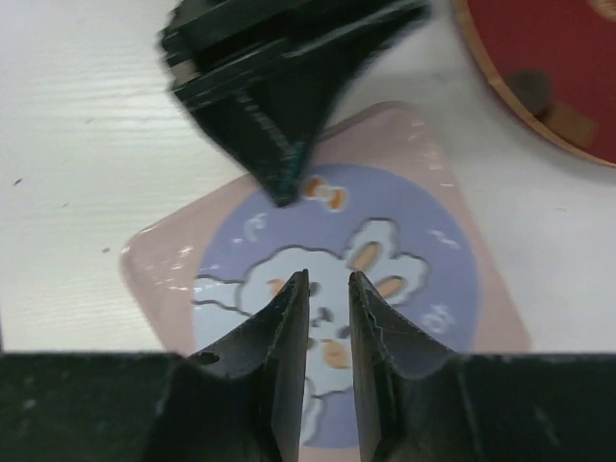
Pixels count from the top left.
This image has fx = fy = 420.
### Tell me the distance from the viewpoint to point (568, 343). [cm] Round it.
roughly 30 cm

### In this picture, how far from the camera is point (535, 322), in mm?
roughly 302 mm

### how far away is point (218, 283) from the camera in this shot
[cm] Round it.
roughly 22 cm

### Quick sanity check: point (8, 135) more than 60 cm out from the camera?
no

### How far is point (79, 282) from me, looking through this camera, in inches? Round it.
roughly 11 in

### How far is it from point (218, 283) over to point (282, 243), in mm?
roughly 40 mm

